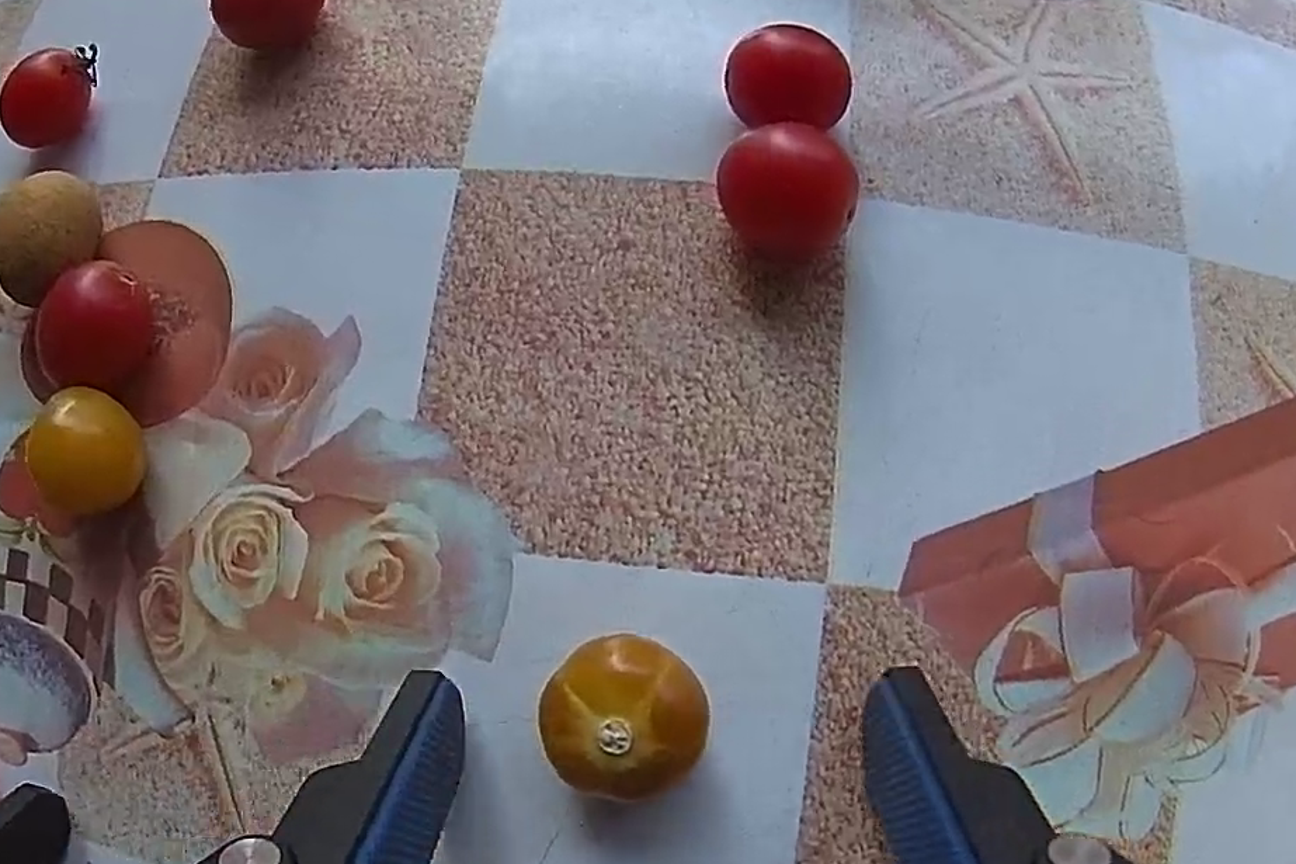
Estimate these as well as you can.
Query: What's the distance to the yellow-orange tomato from the camera position? [cm] A rough figure will do.
Result: 10cm
Query: Would the yellow-orange tomato make it through a 0.9cm-wide passage?
Result: no
